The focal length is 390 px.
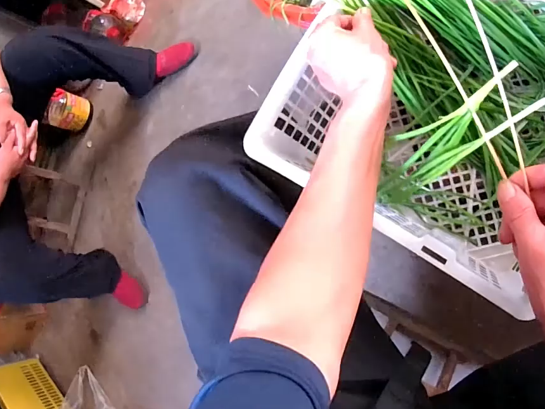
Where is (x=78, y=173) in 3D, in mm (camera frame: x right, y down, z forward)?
(-604, -114, 1107)

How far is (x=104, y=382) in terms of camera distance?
109.6cm

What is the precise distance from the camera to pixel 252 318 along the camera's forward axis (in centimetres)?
26.1

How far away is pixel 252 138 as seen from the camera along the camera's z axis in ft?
1.370

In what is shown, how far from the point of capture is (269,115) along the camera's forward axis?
16.54 inches

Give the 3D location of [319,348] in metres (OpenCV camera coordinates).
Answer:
(0.031, 0.098, 0.250)

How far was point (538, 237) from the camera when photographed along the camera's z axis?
209 mm

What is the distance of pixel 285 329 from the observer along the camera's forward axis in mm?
247

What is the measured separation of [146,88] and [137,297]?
56.6 cm

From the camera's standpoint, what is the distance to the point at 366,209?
0.316 m

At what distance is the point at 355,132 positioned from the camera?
12.50 inches

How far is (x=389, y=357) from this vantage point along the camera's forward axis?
0.393 metres

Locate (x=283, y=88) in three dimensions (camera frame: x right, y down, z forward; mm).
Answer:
(9, -128, 417)
